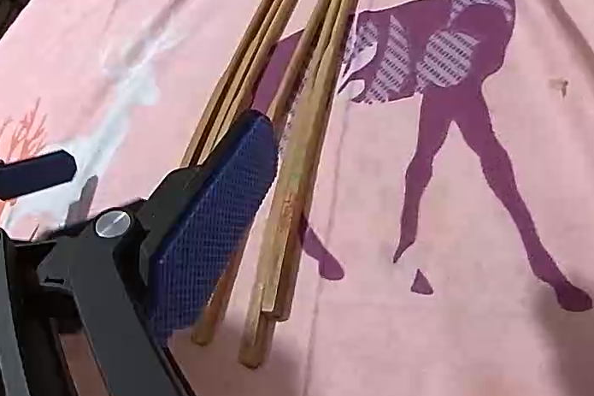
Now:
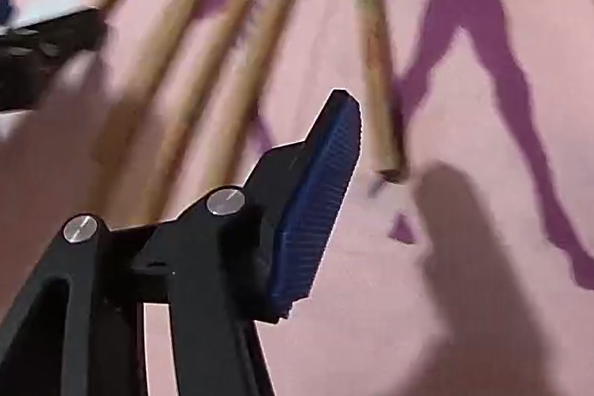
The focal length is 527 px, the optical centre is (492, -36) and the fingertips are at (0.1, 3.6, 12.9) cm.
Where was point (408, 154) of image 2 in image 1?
[421, 226]
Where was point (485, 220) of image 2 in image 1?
[484, 268]
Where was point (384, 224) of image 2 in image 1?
[405, 281]
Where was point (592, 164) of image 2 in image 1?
[568, 214]
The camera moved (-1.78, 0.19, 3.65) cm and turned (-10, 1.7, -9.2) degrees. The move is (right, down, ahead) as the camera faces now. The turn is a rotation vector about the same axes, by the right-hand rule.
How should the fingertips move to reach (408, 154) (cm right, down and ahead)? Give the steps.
Same point in image 1: (421, 226)
Lens distortion: too large to triangulate
Estimated depth ≈ 13.7 cm
Right of the camera ≈ -2.3 cm
Down from the camera ≈ 5.2 cm
Offset = (right, down, depth) − fingertips = (-2.3, 5.2, 13.7) − (0.1, 3.6, 12.9) = (-2.4, 1.6, 0.8) cm
Between the fingers? maybe
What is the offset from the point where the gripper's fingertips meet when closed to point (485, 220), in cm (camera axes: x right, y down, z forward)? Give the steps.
Same point in image 1: (484, 268)
Lens distortion: too large to triangulate
Estimated depth ≈ 12.2 cm
Right of the camera ≈ -0.2 cm
Down from the camera ≈ 6.5 cm
Offset = (right, down, depth) − fingertips = (-0.2, 6.5, 12.2) − (0.1, 3.6, 12.9) = (-0.3, 2.9, -0.7) cm
Between the fingers? no
